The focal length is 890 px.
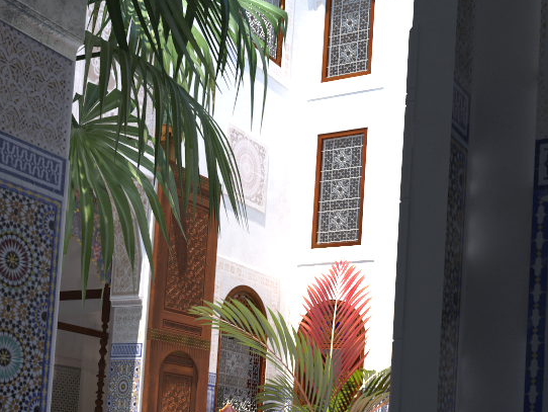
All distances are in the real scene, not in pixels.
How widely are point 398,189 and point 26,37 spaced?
5.11m

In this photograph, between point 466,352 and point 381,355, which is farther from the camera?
point 381,355

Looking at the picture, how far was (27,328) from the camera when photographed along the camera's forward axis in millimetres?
2179

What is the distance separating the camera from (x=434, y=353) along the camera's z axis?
1361 millimetres

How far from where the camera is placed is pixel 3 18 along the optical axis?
2254mm

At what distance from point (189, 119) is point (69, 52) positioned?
1.52ft

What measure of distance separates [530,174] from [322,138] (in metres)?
6.06

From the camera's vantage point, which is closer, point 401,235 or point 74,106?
point 401,235

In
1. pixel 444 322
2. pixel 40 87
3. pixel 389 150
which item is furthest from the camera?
pixel 389 150

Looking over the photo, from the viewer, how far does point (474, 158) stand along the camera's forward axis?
1.75 metres

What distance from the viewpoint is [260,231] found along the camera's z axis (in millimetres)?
7176

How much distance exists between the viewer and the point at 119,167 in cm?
410

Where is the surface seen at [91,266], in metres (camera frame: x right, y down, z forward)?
(-1.88, 0.64, 9.47)

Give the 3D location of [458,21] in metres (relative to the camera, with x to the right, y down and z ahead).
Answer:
(0.35, -0.34, 1.75)

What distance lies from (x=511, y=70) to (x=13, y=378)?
1.31 meters

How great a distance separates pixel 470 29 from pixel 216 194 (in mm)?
1280

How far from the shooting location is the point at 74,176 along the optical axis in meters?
4.20

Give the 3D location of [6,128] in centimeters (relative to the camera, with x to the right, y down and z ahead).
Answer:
(-62, -17, 223)

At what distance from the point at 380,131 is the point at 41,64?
5263mm

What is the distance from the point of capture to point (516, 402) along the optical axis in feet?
5.13

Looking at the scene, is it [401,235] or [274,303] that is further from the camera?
[274,303]

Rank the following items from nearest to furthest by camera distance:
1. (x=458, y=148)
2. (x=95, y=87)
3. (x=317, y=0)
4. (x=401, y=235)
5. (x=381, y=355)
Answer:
(x=401, y=235) → (x=458, y=148) → (x=95, y=87) → (x=381, y=355) → (x=317, y=0)

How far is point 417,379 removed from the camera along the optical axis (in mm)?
1365
